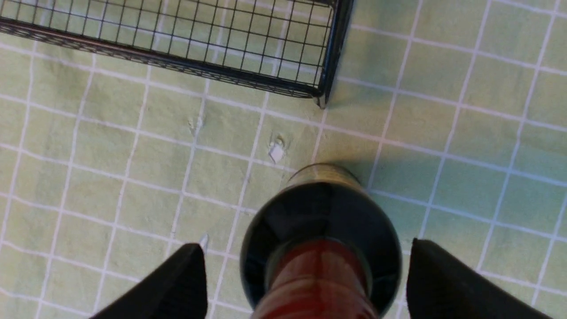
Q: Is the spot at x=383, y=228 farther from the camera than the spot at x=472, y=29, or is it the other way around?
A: spot at x=472, y=29
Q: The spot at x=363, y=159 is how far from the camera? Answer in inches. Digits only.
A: 12.6
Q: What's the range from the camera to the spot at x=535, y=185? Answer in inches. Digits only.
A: 12.2
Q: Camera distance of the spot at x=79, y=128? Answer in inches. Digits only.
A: 13.3
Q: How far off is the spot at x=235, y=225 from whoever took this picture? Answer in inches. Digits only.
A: 13.1
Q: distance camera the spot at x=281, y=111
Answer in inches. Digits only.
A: 12.7
